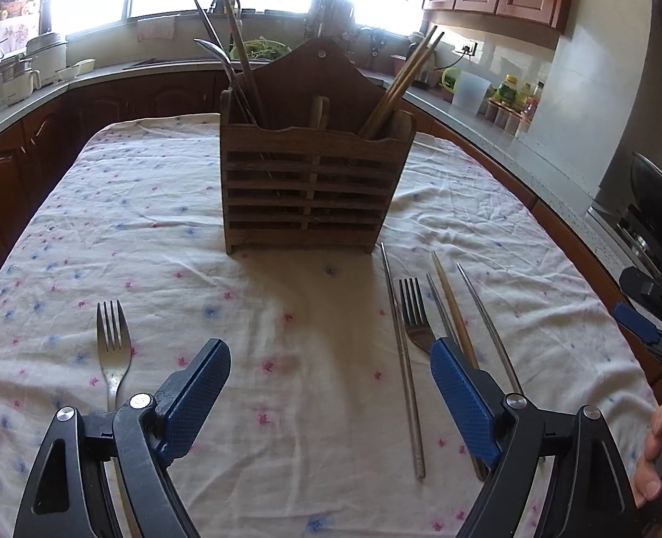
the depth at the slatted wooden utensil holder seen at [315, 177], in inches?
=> approx. 8.6 in
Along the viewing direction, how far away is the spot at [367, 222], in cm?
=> approx. 26.1 cm
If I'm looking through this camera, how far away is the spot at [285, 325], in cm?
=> approx. 21.1 cm
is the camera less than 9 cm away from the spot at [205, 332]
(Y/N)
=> N
